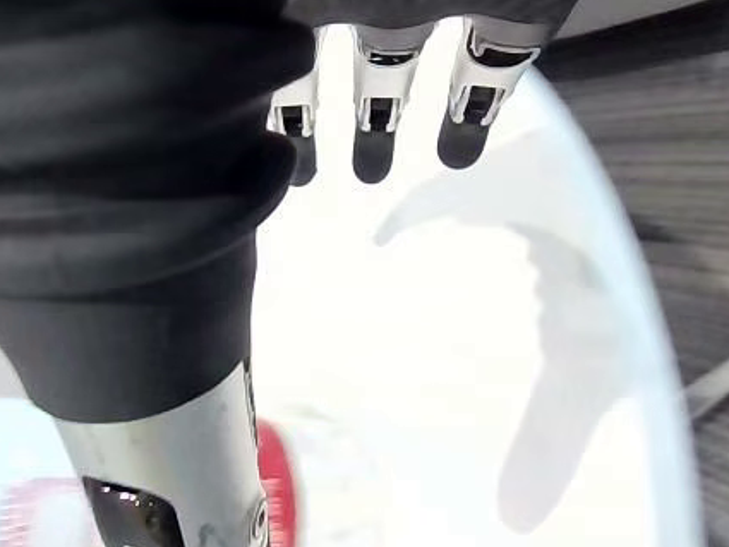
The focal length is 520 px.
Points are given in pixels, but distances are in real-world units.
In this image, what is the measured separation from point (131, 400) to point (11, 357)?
16mm

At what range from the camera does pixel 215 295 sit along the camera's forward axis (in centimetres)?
5.8

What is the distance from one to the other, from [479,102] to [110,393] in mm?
122

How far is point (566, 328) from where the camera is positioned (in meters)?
0.16

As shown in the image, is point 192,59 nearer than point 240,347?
Yes

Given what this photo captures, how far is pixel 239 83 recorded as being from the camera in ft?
0.16

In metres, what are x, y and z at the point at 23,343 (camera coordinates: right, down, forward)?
(-0.038, 0.008, 0.054)

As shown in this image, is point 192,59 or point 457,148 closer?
point 192,59

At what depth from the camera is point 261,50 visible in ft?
0.17

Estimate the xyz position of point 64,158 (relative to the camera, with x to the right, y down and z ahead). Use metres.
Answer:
(-0.027, -0.010, 0.043)

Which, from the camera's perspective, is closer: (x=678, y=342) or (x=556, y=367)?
(x=556, y=367)

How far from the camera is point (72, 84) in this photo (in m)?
0.04

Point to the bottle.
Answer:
(278, 520)

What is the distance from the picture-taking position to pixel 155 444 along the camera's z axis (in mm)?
61

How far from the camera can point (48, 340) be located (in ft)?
0.17

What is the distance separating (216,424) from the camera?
6.5 centimetres

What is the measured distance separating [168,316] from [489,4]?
78 millimetres

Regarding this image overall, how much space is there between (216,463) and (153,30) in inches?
2.08
